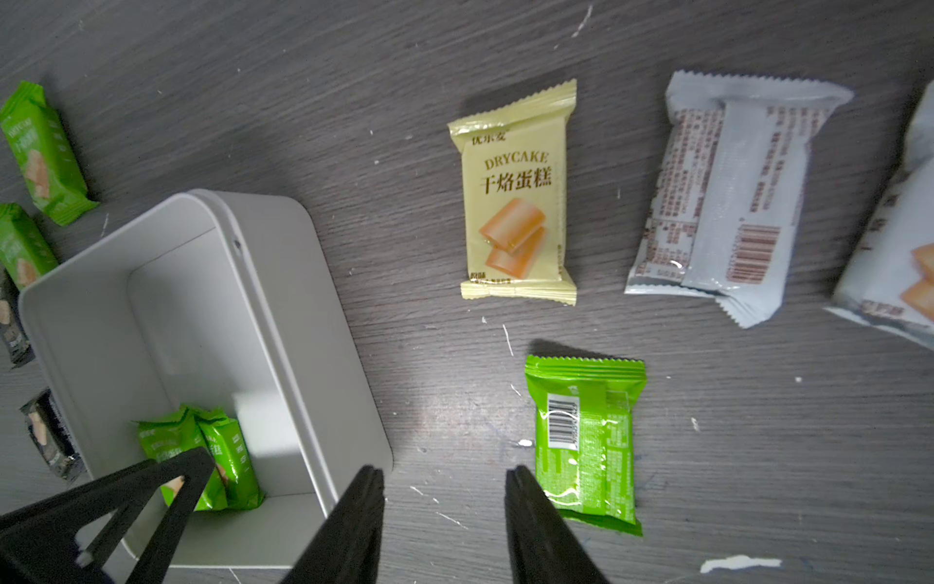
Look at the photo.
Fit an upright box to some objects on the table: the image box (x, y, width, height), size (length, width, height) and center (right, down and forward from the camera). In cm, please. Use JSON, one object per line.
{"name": "white snack packet", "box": [625, 71, 228, 257], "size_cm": [8.3, 5.6, 1.6], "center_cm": [10.1, -3.3, 13.4]}

